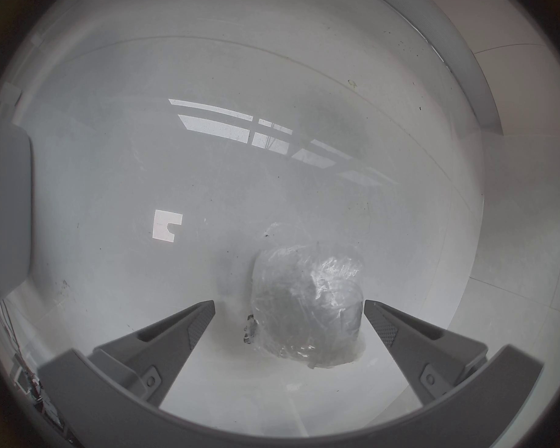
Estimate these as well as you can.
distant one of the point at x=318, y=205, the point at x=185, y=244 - The point at x=318, y=205
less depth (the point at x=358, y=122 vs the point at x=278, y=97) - The point at x=278, y=97
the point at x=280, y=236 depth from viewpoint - 12 cm
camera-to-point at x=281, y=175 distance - 11 cm
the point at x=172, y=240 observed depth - 9 cm
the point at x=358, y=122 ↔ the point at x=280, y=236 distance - 13 cm
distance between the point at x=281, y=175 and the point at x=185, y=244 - 8 cm
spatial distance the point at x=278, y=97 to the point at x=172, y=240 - 13 cm
